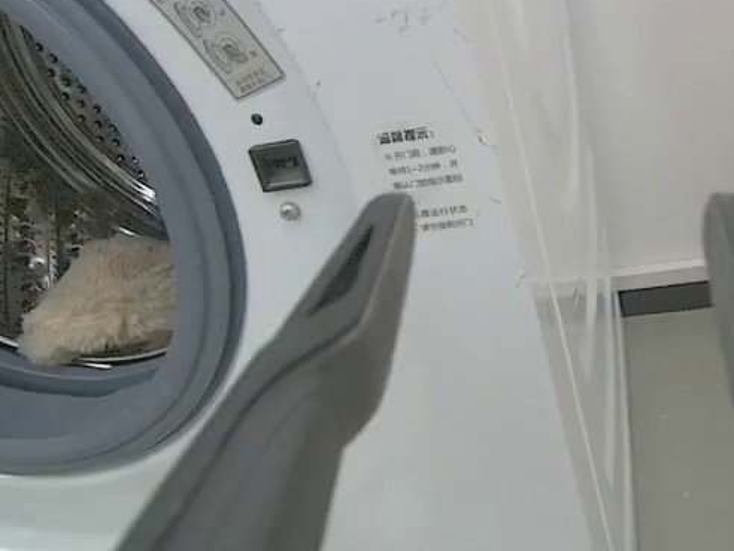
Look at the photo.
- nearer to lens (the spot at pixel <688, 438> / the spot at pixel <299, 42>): spot at pixel <299, 42>
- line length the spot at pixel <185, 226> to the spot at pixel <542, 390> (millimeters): 180
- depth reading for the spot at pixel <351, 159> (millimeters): 301
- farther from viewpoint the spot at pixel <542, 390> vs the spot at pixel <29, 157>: spot at pixel <29, 157>
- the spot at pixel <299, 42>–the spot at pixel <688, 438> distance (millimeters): 625
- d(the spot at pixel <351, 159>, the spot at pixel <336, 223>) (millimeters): 48
